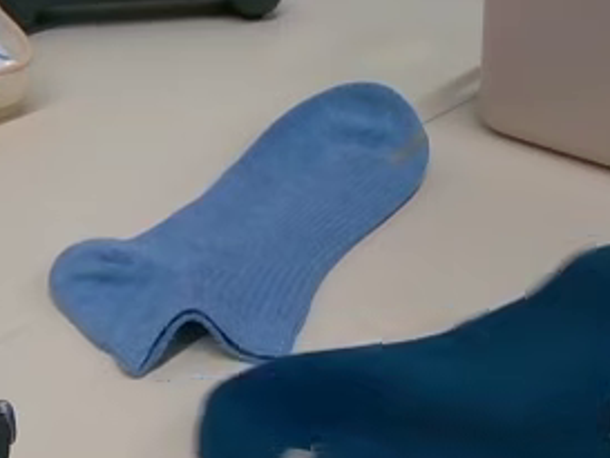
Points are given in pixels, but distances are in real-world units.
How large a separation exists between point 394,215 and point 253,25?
0.308 meters

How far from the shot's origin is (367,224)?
1.247 feet

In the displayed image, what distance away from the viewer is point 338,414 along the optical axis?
253mm

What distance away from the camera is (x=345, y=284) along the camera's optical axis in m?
0.340

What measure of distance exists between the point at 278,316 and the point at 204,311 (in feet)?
0.089

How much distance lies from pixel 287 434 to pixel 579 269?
11.5cm

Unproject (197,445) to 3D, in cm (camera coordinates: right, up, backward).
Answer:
(-3.2, -6.4, -25.5)

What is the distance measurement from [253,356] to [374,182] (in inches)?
5.36

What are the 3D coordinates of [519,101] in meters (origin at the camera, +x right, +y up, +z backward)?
(0.102, 0.060, -0.446)

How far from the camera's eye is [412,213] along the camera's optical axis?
39.3cm

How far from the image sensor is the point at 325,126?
436 millimetres

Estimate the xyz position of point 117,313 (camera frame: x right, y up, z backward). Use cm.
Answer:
(-6.8, -3.1, -31.3)

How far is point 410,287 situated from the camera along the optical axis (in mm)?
338

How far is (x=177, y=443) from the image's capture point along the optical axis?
25.8 cm

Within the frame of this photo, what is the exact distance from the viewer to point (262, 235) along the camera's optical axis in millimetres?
365

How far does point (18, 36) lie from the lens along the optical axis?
0.486 metres
